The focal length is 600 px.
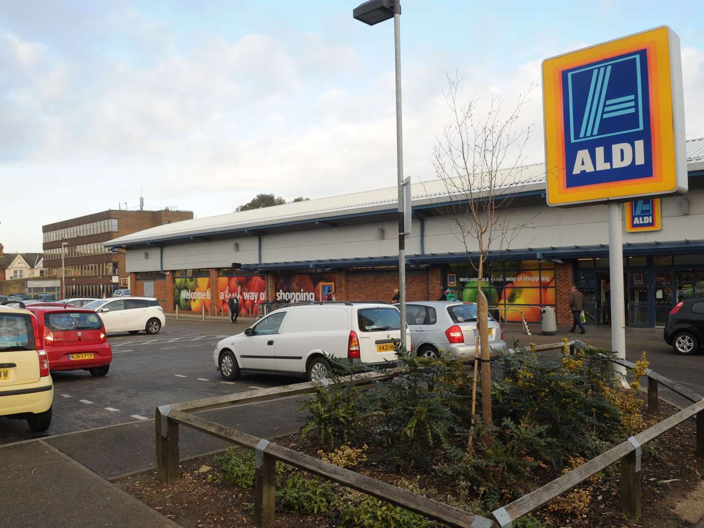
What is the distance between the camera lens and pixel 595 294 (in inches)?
893

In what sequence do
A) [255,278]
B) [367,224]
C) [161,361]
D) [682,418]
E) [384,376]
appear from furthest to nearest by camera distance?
[255,278] > [367,224] > [161,361] > [384,376] > [682,418]

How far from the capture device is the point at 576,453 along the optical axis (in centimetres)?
533

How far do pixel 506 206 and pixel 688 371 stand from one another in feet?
36.7

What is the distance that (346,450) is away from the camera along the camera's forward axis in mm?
5576

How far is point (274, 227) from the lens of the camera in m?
34.0

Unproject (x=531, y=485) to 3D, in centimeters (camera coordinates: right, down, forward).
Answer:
(142, 175, 471)

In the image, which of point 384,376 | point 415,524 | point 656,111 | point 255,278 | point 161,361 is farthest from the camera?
point 255,278

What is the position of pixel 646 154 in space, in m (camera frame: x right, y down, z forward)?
(4.28, -1.59, 8.59)

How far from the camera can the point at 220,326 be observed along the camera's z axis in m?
30.5

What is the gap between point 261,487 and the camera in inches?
172

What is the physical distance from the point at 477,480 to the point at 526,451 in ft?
1.99

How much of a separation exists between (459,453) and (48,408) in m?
5.24

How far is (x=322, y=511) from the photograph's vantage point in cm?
459

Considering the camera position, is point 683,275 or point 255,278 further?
point 255,278

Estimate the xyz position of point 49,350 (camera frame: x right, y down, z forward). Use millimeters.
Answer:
(-5997, 1716, 12277)

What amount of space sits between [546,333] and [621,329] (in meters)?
12.0

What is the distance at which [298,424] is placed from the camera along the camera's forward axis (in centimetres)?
764

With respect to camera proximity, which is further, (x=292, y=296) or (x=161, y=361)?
(x=292, y=296)

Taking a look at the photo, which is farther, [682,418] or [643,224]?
[643,224]

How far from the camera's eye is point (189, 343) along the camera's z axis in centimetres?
2058

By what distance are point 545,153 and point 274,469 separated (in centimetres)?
716

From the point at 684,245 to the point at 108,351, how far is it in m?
17.2
